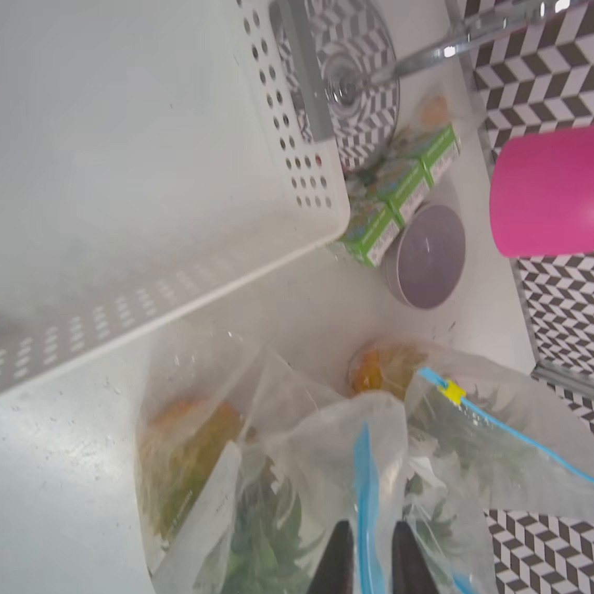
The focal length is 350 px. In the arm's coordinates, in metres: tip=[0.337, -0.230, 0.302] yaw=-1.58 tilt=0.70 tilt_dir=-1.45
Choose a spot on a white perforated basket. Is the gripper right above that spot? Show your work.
White perforated basket: at (74, 172)
Spot straight below the gripper: (161, 322)
Error right in the image: about -0.019 m
Error up in the image: about 0.087 m
Image right, in the arm's axes = (cos(yaw), sin(yaw)) = (cos(-1.58), sin(-1.58)) = (-0.009, -1.000)
Image up, in the arm's axes = (-sin(yaw), cos(yaw)) = (1.000, -0.009)
Move = error right * image right + error up * image up = -0.019 * (-0.009, -1.000) + 0.087 * (1.000, -0.009) = (0.087, 0.018) m
Target = tip + move = (0.337, -0.230) + (0.087, 0.018) = (0.424, -0.212) m
Distance to move = sqrt(0.087^2 + 0.018^2) = 0.089 m
Lined up (within 0.02 m)? 0.089 >= 0.02, so no
